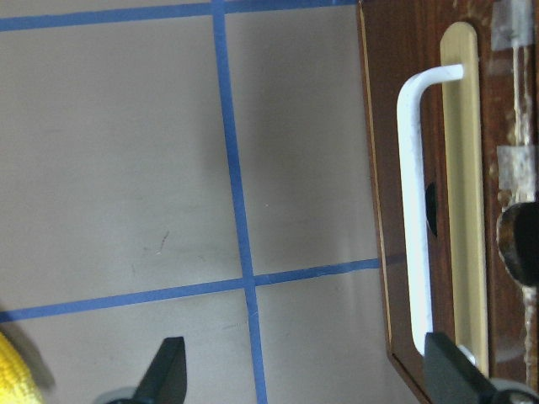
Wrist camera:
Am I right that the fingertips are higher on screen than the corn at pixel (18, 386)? Yes.
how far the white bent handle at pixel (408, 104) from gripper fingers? 126 millimetres.
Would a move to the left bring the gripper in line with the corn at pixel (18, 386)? Yes.
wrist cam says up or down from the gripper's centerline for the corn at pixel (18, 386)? Down.
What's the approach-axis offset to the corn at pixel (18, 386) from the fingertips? 145 millimetres.
